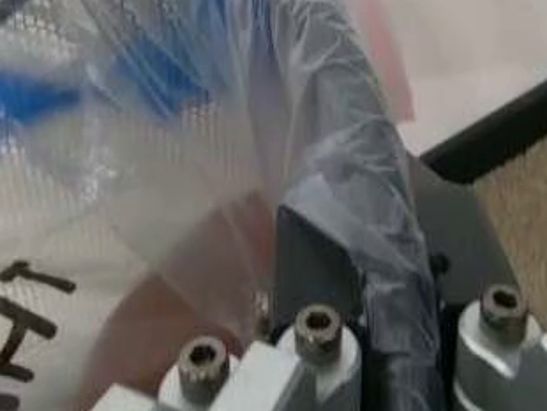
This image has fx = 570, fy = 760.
What's the range from the camera to the point at (521,127)?
A: 0.52 m
B: 0.77 m
A
How far away does the point at (433,64) sit from the point where this was shot?
A: 0.48 m
B: 0.25 m
A
Find the depth of the point at (523,191).
A: 0.12 m
B: 0.25 m
C: 0.52 m
D: 1.11 m
C
Depth reading at the point at (449,106)?
A: 0.25 m
B: 0.51 m
C: 1.04 m
D: 0.12 m
B
How far away does the point at (533,210) sit from the point where this was shot?
A: 0.51 m
B: 0.82 m
A
The point at (464,55) closer than 0.22 m to the lens?
A: Yes
B: No
B
